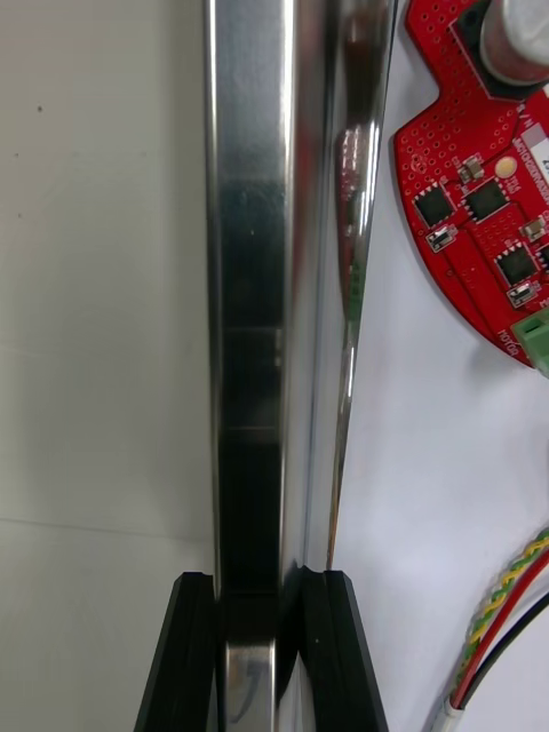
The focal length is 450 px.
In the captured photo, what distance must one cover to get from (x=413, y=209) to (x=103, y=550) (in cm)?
10.6

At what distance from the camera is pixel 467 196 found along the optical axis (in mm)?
84

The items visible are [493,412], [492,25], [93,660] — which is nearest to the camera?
[492,25]

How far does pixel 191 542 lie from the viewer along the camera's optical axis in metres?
0.111

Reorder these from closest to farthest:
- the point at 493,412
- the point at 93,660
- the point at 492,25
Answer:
the point at 492,25
the point at 493,412
the point at 93,660

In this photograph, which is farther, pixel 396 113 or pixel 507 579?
pixel 507 579

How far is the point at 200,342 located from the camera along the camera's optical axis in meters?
0.095

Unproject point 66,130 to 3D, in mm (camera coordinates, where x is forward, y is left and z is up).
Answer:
(84, 37, 44)

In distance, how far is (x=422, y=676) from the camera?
0.121 metres

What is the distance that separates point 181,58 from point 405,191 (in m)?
0.047

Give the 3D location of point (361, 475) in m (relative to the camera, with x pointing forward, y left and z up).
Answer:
(0.103, -0.022, -0.025)

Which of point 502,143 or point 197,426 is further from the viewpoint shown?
point 197,426

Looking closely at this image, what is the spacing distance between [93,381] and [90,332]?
0.036 ft

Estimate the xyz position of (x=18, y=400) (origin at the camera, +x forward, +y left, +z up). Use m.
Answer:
(0.101, 0.055, -0.008)

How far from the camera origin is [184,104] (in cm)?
8.2

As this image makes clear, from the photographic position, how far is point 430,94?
0.080 meters

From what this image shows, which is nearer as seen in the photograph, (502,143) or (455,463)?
(502,143)

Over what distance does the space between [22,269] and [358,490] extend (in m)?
0.087

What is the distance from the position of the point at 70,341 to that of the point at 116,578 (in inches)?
2.47

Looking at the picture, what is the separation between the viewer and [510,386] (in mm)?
95

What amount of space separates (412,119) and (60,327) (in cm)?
8.1

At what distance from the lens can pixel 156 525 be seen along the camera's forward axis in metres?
0.110

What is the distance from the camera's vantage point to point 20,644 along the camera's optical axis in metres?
0.123
